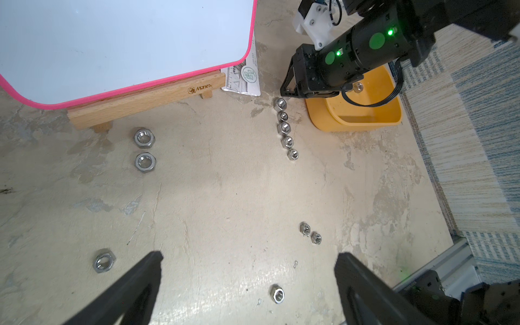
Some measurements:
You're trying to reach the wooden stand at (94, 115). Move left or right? left
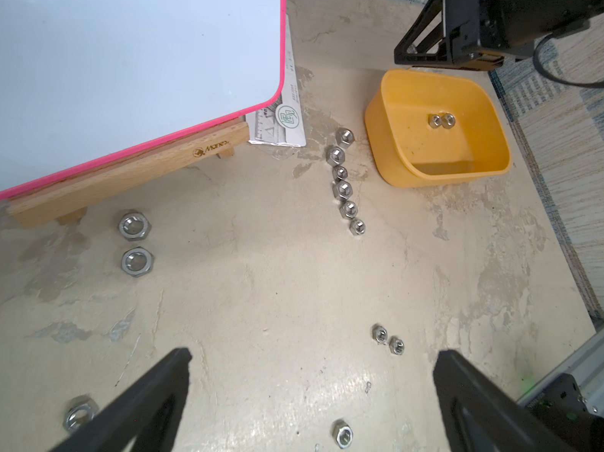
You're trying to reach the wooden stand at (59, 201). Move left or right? left
